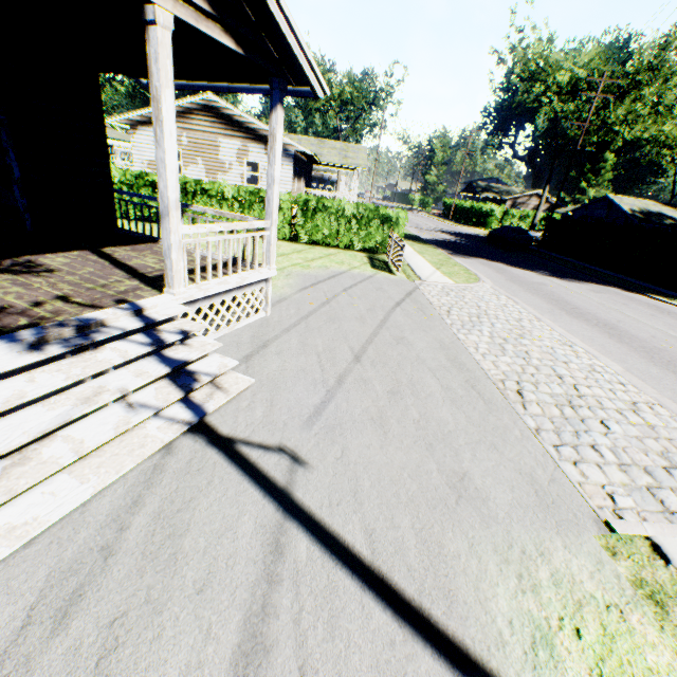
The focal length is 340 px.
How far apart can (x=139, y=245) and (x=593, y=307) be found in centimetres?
1537

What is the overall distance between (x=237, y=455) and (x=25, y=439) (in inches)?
74.3

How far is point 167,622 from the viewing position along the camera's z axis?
2408 mm

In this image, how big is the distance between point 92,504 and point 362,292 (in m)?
8.57

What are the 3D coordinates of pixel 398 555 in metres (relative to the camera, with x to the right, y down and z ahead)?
(0.54, 1.98, 3.08)

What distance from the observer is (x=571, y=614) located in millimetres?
2830

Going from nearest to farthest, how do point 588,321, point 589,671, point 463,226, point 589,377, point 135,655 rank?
1. point 135,655
2. point 589,671
3. point 589,377
4. point 588,321
5. point 463,226

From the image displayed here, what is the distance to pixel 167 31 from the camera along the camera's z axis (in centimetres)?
400

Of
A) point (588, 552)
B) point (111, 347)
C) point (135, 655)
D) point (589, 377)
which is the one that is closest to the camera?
point (135, 655)

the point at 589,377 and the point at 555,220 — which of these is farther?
the point at 555,220

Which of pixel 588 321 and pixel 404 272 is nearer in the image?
pixel 588 321

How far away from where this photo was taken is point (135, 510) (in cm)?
313

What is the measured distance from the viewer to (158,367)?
13.9ft

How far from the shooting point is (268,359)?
19.7ft

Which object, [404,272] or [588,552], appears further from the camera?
[404,272]

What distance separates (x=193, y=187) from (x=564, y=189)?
87.7m

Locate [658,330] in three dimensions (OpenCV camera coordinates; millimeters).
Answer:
(10598, -263, 11211)

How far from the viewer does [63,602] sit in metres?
2.43

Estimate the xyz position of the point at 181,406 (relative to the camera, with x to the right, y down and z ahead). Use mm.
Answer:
(-1970, 856, 4246)

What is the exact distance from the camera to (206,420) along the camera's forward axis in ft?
14.3

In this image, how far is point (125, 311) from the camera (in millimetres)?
4449

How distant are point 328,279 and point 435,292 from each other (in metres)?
3.72

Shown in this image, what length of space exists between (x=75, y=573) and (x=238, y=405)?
2370mm
